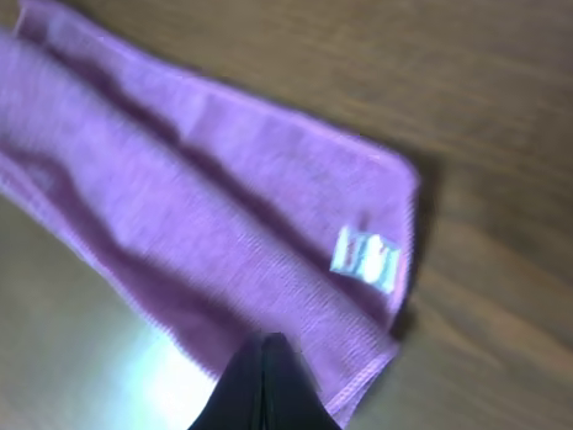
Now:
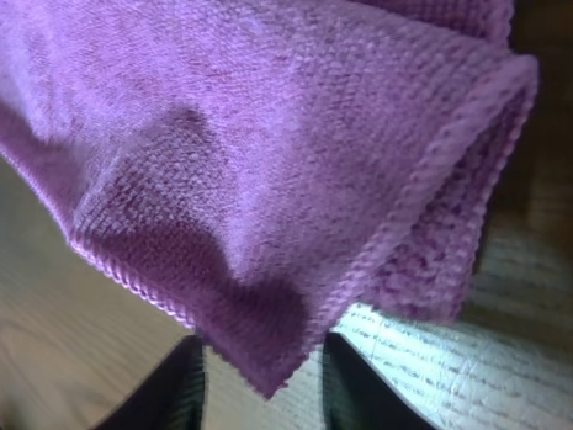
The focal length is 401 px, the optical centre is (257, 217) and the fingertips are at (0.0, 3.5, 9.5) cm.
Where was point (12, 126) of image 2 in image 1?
[88, 227]
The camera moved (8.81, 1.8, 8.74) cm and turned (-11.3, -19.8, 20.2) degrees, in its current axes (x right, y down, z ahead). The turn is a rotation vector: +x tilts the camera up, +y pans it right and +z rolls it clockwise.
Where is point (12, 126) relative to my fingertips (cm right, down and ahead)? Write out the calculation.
Same point in image 1: (88, 227)
Lens distortion: small
With the camera's turn undone = (88, 227) rotated by (11.3, 19.8, -20.2) degrees = (232, 181)
Disparity in x = 232 - 12 = 220 px
Pixels from centre = 232 - 257 = -25 px
Depth = (focal length × move right - pixels from centre × move ahead) / disparity = (401 × 8.81 - (-25) × 8.74) / 220 = (3532.81 - (-218.5)) / 220 = 3751.31 / 220 = 17.1 cm
Right of the camera = (x - centre x) × depth / focal length = (12 - 257) × 17.1 / 401 = -10.4 cm
Down from the camera = (y - centre y) × depth / focal length = (126 - 217) × 17.1 / 401 = -3.9 cm
From the fingertips = (right, down, depth) - fingertips = (-10.4, -3.9, 17.1) - (0.0, 3.5, 9.5) = (-10.4, -7.4, 7.6) cm
Is that point where the fingertips would close? no
